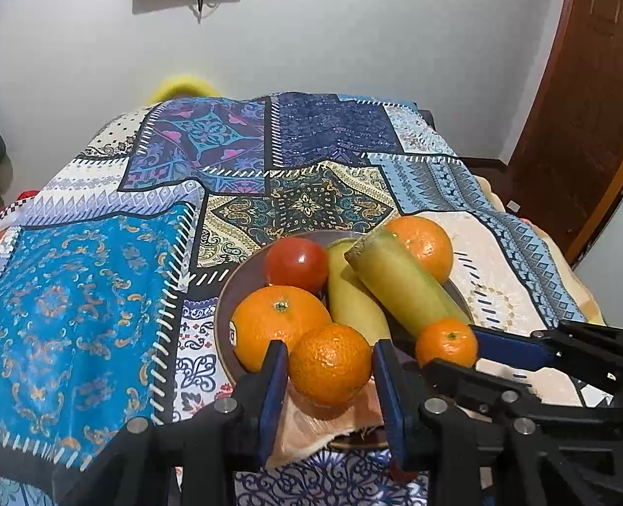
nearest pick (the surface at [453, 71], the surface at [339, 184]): the surface at [339, 184]
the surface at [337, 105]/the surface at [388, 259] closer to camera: the surface at [388, 259]
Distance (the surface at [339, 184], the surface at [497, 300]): 23.4 cm
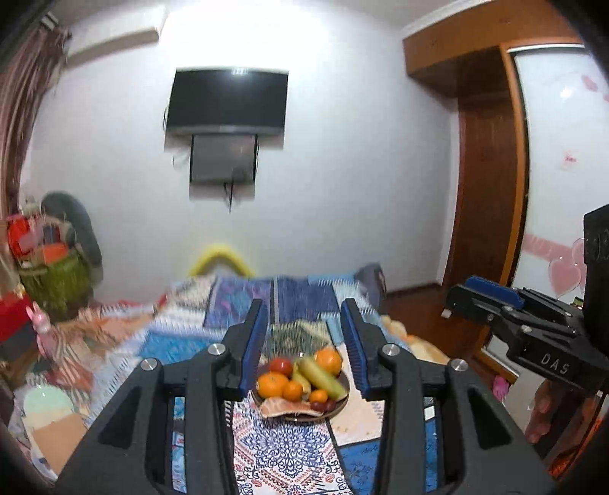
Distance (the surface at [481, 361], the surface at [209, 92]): 237.9 cm
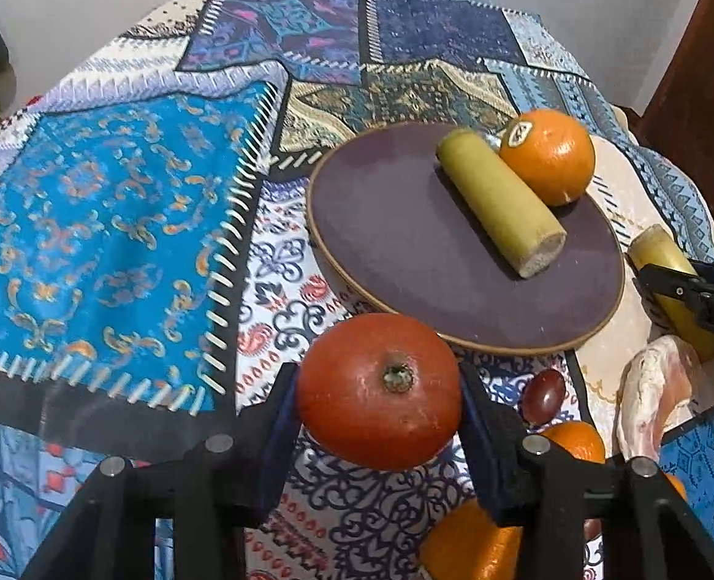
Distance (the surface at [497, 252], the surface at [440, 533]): 15.1 cm
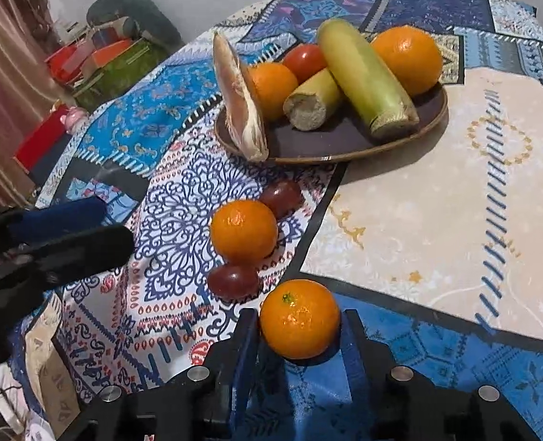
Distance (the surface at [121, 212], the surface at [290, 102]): 17.6 cm
